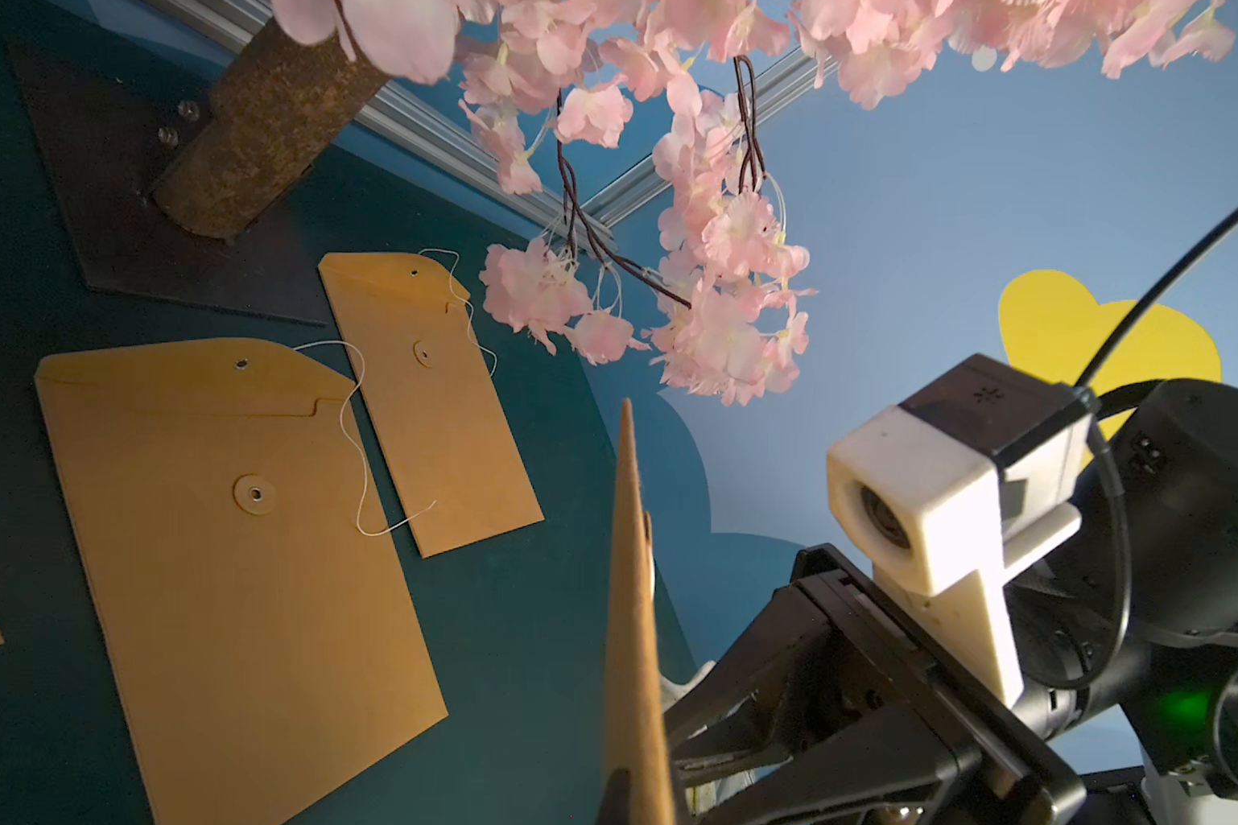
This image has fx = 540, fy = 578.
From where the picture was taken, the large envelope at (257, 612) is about 11.9 inches away.
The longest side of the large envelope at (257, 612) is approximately 9.7 inches.
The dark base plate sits 12.3 inches from the camera.
